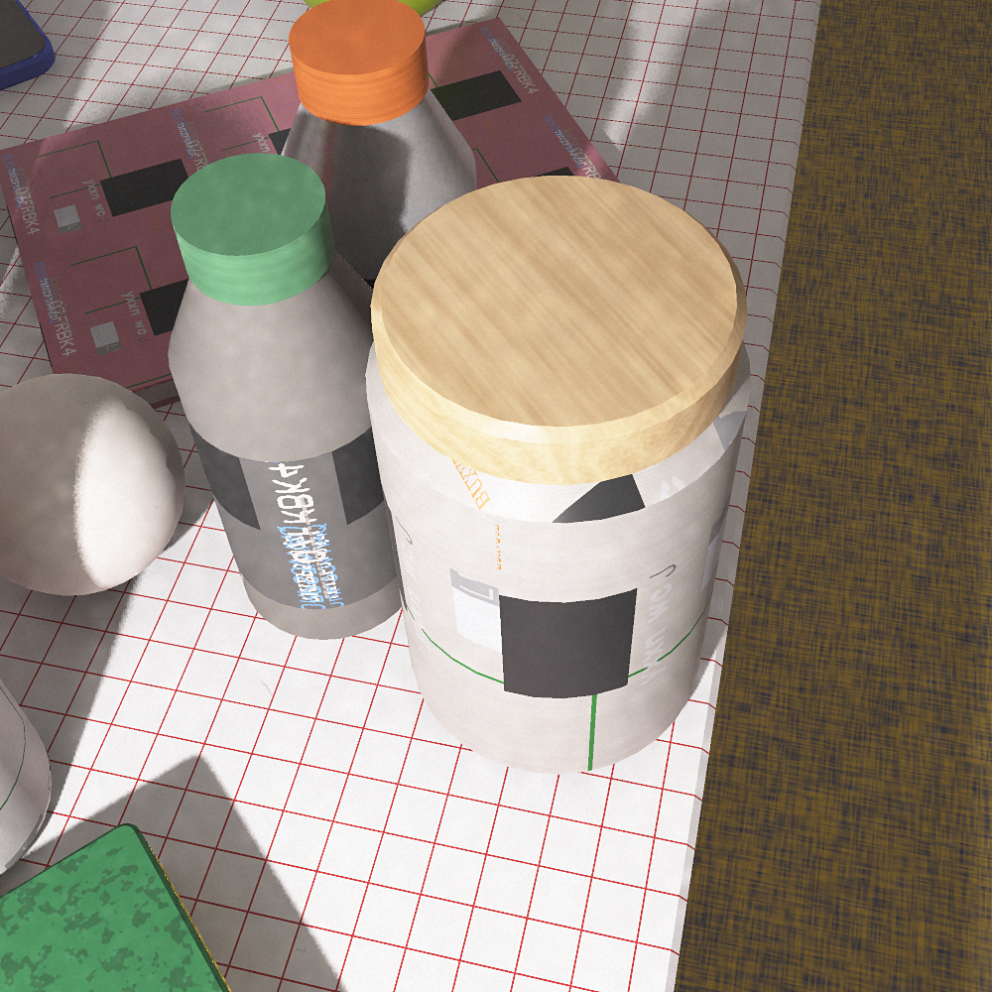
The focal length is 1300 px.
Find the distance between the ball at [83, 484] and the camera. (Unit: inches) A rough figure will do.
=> 12
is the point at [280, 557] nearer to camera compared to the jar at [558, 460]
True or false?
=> False
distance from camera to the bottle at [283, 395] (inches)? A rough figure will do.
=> 10
